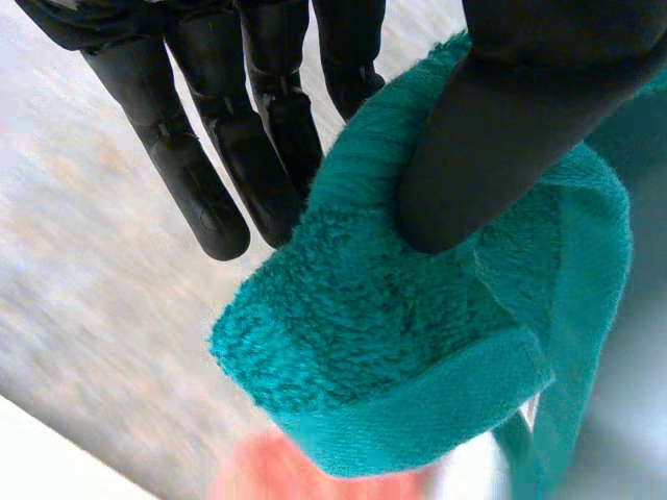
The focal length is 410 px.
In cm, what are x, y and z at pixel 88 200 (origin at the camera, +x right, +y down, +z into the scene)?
(-32.8, -7.1, 54.0)

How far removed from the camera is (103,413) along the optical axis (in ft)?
1.80

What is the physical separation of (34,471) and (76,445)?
0.221ft

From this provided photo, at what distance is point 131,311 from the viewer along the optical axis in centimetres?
55.3

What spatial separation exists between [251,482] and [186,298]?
12.70 inches

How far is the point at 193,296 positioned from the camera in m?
0.57

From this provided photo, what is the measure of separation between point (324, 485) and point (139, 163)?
0.47 meters

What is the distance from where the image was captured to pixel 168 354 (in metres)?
0.56

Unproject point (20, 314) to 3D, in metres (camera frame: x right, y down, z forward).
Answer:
(-0.408, 0.079, 0.526)

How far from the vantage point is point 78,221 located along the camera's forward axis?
53.8 cm

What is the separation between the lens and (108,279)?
1.793 ft

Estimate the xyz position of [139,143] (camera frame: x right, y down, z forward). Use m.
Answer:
(-0.265, -0.150, 0.552)

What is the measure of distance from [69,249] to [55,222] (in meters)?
0.04

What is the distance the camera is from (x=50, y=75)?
20.84 inches

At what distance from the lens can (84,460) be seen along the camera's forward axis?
1.692ft

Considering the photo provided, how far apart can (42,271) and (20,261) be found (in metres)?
0.03

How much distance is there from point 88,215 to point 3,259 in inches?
4.56

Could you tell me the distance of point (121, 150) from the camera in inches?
21.56
